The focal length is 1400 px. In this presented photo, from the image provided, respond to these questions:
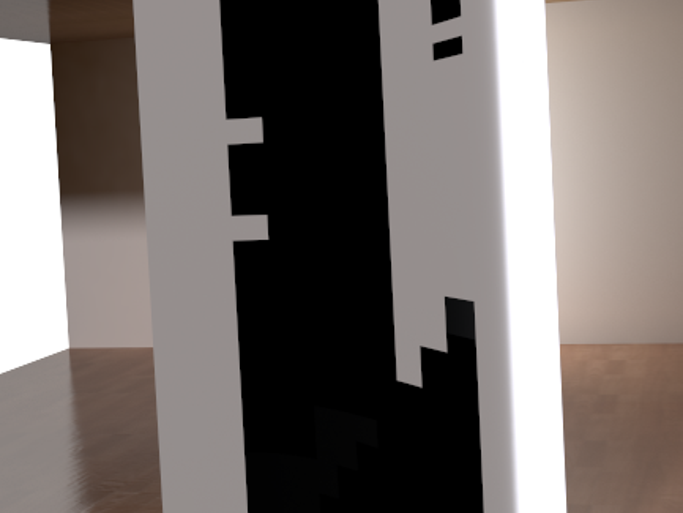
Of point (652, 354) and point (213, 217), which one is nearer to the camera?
point (213, 217)

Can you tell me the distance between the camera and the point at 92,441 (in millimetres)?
8341

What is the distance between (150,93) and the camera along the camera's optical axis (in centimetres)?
522

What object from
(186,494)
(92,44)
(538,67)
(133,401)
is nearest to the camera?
(538,67)

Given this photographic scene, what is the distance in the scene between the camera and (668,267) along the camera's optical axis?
1111cm

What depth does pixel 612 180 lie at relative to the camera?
11.1 m

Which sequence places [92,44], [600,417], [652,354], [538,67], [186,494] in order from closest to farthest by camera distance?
1. [538,67]
2. [186,494]
3. [600,417]
4. [652,354]
5. [92,44]

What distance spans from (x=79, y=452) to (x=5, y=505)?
1184 millimetres

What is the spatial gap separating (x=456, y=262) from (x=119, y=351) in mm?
7432

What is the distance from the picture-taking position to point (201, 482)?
531 centimetres

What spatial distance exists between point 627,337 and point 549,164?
6.55 metres

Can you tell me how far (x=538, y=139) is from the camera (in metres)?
4.94

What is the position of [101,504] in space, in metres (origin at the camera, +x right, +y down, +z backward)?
(-1.18, 1.22, -6.85)

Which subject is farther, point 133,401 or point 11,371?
point 11,371

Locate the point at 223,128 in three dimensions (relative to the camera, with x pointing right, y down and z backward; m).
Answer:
(-0.44, -0.47, -5.16)

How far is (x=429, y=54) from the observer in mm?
4963

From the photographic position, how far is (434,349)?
5.06 metres

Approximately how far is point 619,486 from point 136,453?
273 centimetres

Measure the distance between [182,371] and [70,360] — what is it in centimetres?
654

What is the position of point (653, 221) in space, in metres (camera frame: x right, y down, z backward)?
(2.41, -0.27, -11.10)

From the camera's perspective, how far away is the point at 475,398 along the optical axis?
504 centimetres

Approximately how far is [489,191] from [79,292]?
787cm

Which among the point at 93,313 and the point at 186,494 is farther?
the point at 93,313
